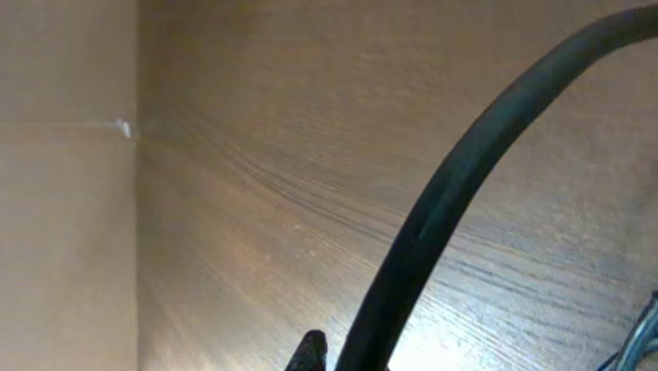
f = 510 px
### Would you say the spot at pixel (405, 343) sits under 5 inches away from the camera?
no

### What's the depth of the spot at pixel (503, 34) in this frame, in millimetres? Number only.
225

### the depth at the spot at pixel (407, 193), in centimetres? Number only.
28.1

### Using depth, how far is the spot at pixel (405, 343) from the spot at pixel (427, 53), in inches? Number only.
6.4

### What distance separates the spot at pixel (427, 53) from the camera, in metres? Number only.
0.263

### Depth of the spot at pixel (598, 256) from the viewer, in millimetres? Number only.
195

